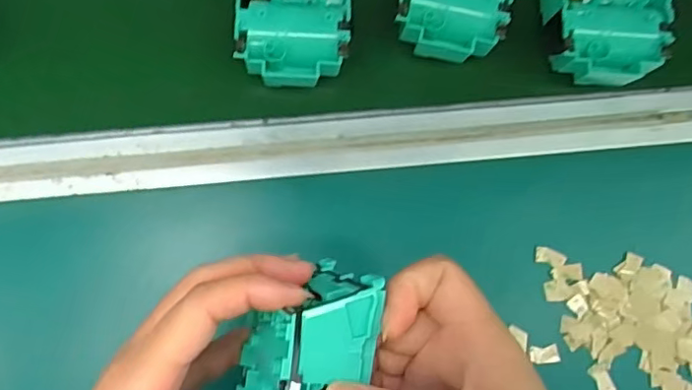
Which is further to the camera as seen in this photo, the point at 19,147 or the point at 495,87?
the point at 495,87

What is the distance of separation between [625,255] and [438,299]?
0.702 feet

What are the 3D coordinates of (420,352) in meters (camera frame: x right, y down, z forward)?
(0.032, 0.068, 0.249)

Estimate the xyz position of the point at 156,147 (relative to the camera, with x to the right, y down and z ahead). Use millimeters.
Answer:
(-128, -32, 381)

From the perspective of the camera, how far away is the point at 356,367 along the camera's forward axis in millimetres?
232

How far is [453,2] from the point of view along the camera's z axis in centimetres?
37.7

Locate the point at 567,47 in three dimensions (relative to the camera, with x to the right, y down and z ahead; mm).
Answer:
(143, -95, 378)

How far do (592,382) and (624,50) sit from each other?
21.8 centimetres

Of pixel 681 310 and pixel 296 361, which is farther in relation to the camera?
pixel 681 310

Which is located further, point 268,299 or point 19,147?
point 19,147

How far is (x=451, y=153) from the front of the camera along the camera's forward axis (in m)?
0.395

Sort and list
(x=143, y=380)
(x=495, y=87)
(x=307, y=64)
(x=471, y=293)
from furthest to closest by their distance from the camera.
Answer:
1. (x=495, y=87)
2. (x=307, y=64)
3. (x=471, y=293)
4. (x=143, y=380)

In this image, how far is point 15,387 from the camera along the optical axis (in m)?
0.358

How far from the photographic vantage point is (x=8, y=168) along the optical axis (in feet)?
1.214

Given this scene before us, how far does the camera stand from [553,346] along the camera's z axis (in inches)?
15.08

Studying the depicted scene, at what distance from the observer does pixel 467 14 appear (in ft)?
1.235

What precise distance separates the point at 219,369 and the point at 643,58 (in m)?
0.329

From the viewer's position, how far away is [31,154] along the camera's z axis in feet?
1.226

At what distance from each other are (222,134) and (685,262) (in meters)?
0.323

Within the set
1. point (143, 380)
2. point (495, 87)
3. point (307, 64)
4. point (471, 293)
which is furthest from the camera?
point (495, 87)

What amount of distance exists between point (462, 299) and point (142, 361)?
12.7 centimetres

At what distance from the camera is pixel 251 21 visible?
0.365m

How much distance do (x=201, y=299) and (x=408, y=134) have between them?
8.61 inches
